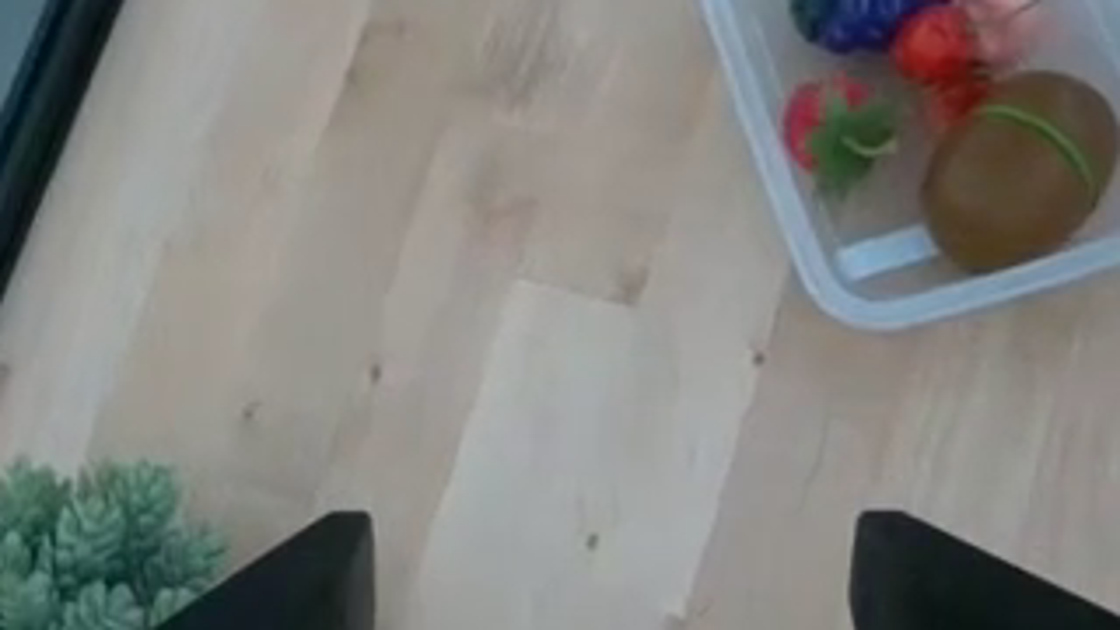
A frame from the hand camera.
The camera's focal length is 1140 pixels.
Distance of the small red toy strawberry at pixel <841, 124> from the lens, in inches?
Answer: Roughly 14.6 inches.
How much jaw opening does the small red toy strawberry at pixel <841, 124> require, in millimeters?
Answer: Roughly 36 millimeters.
